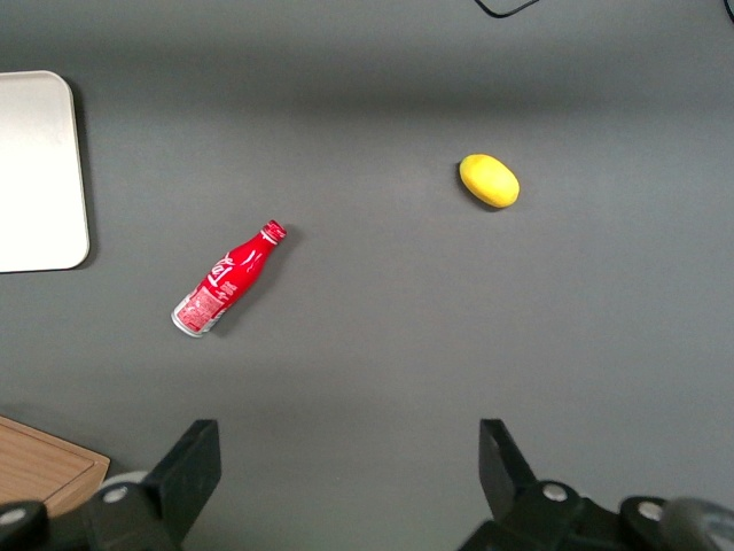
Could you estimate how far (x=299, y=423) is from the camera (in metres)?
0.619

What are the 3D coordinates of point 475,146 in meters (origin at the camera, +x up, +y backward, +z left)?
(0.158, -0.572, -0.127)

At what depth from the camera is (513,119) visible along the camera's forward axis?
0.569 meters

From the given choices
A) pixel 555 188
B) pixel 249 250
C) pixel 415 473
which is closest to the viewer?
pixel 249 250

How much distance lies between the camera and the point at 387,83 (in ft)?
1.849

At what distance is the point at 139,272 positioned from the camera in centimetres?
58.7

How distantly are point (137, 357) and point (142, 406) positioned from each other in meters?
0.069

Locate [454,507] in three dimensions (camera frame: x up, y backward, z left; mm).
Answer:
(-330, -639, -113)

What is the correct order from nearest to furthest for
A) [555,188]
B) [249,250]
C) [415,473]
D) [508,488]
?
[508,488] → [249,250] → [555,188] → [415,473]

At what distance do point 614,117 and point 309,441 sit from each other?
0.576 m

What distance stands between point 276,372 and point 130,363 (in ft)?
0.630

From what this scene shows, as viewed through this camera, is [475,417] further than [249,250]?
Yes

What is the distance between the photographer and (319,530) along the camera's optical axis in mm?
643

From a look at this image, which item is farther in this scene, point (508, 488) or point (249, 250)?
point (249, 250)

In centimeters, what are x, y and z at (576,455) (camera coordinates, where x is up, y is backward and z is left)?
(-25.3, -63.2, -27.9)

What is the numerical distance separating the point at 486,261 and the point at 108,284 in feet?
1.603

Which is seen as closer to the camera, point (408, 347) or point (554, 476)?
point (408, 347)

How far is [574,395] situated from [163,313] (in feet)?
1.824

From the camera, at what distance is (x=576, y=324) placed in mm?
601

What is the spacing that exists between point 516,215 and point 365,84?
0.823 ft

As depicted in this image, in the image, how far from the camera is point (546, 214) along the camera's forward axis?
0.581 m

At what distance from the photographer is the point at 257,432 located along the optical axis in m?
0.620

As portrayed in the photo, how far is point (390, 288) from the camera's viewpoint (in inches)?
23.37
